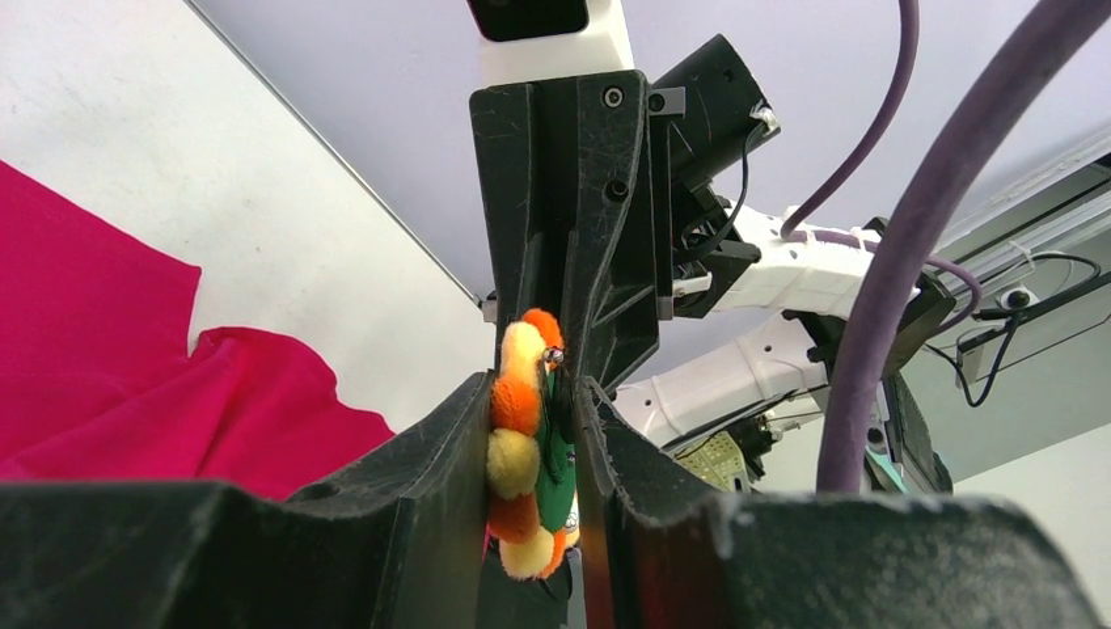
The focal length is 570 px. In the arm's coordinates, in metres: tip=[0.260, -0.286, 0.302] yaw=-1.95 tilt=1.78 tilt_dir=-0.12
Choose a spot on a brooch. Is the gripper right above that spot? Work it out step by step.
Brooch: at (528, 446)
Where the gripper would land: (532, 385)
Error right in the image: about 0.002 m
Error up in the image: about -0.019 m
Image right, in the arm's axes = (cos(yaw), sin(yaw)) = (cos(-1.95), sin(-1.95)) = (-0.370, -0.929)
Image up, in the arm's axes = (-sin(yaw), cos(yaw)) = (0.929, -0.370)
Move = error right * image right + error up * image up = 0.002 * (-0.370, -0.929) + (-0.019) * (0.929, -0.370) = (-0.018, 0.005) m
New position = tip + move = (0.260, -0.286) + (-0.018, 0.005) = (0.242, -0.281) m
Length of the move = sqrt((-0.018)^2 + 0.005^2) = 0.019 m
Lined up (within 0.02 m)? 0.019 < 0.02, so yes
